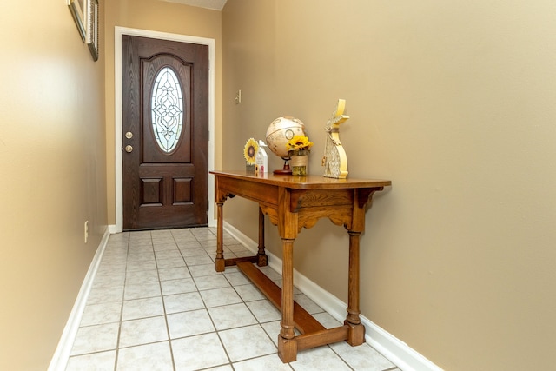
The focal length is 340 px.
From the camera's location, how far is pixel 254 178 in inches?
62.5

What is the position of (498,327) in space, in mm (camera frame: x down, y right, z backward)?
(409, 636, -989)

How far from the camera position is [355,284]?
149 cm

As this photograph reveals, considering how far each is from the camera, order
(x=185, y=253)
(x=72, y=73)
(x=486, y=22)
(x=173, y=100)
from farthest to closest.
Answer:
(x=173, y=100)
(x=185, y=253)
(x=72, y=73)
(x=486, y=22)

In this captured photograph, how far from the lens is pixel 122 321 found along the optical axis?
1.68 metres

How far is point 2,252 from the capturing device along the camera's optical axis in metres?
0.81

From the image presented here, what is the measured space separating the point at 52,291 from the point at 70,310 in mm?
371

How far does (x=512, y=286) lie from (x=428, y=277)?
295mm

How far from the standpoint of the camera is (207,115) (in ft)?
12.8

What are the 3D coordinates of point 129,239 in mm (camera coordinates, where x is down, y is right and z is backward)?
(526, -1447, -3346)

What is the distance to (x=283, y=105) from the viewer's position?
232cm

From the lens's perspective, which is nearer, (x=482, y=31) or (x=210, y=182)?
(x=482, y=31)

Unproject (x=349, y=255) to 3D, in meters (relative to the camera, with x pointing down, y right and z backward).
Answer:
(0.31, 0.31, -1.50)

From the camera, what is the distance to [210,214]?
3.96 meters

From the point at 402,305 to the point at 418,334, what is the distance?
0.11m

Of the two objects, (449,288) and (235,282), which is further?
(235,282)

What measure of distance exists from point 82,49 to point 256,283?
1776 millimetres

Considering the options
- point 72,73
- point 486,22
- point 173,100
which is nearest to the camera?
point 486,22

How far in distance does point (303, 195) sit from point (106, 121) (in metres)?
2.96

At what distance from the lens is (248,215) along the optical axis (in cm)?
308

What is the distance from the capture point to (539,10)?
2.87 feet

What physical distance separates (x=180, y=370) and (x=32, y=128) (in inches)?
38.7

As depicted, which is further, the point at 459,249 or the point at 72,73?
the point at 72,73
